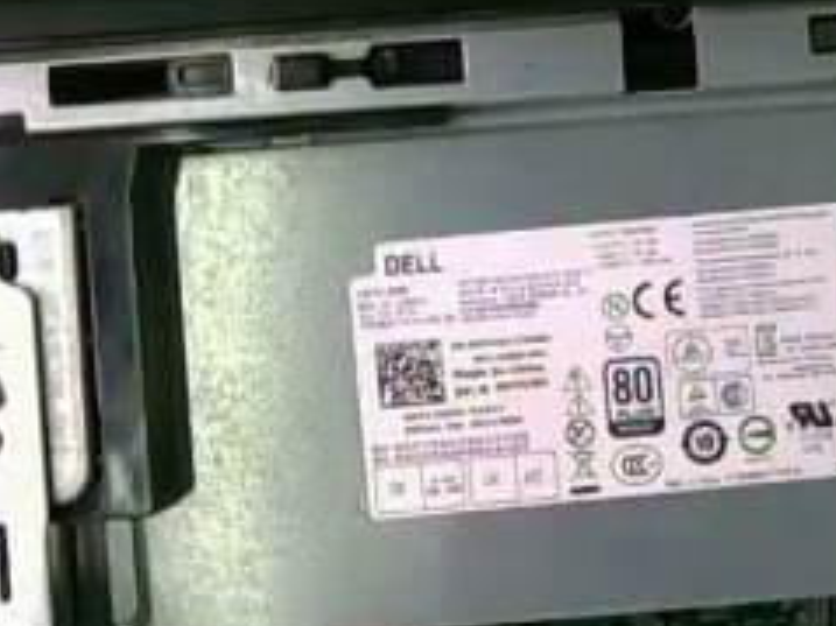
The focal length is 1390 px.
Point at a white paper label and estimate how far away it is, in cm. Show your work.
Location: (652, 354)
Endpoints: (594, 227), (618, 495)
Apparent span = sqrt((618 - 594)**2 + (495 - 227)**2) = 269 px
True span ~ 4.2 cm
Distance from the camera = focal length * true span / apparent span = 1390 * 4.2 / 269 = 21.7 cm
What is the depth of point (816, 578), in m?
0.218
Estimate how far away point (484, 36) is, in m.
0.205
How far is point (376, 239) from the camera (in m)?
0.214
